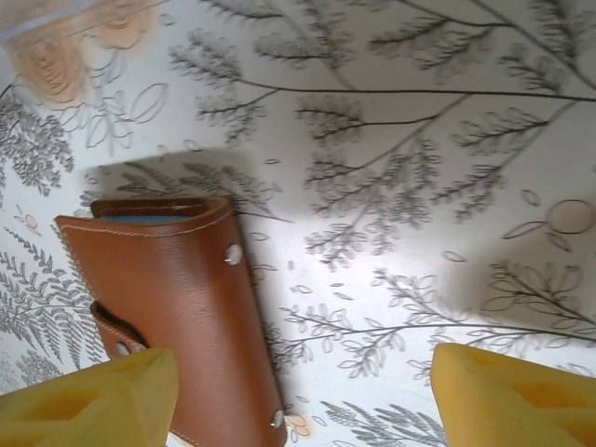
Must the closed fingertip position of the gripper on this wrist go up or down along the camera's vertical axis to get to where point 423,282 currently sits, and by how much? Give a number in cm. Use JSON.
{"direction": "up", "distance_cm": 1.8}

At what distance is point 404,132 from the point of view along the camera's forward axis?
9.1 centimetres

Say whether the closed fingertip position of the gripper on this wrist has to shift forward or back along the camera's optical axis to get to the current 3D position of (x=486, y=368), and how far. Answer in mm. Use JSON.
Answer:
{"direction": "back", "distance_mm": 18}

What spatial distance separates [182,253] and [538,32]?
103 mm

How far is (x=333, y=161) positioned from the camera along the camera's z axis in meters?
0.102

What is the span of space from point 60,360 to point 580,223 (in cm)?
28.6

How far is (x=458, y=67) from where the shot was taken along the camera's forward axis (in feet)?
0.264

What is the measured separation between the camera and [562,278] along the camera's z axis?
8.9cm

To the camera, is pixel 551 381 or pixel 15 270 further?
pixel 15 270

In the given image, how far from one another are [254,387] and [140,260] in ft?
0.206

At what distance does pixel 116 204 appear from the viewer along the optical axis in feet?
0.459

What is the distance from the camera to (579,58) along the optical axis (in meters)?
0.071

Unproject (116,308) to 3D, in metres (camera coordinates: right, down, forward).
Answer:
(-0.070, 0.033, 0.138)

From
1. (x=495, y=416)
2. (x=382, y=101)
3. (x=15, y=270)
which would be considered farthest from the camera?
(x=15, y=270)

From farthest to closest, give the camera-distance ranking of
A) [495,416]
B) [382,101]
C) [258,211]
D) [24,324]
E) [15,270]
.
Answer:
[24,324]
[15,270]
[258,211]
[382,101]
[495,416]

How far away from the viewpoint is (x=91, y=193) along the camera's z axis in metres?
0.152

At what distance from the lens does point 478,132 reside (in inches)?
3.31

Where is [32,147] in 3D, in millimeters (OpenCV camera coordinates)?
(-116, -33, 156)

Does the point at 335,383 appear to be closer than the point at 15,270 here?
Yes

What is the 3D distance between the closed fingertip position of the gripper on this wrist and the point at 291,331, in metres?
0.043

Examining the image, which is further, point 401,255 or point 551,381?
point 401,255

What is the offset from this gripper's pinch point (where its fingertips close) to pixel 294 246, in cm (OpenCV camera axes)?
(-0.3, -2.8, 2.6)

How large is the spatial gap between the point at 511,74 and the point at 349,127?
38mm

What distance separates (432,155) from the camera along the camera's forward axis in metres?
0.090

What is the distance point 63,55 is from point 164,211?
0.215 ft

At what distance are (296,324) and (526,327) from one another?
73mm

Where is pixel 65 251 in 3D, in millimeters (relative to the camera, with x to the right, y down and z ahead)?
(-117, 14, 179)
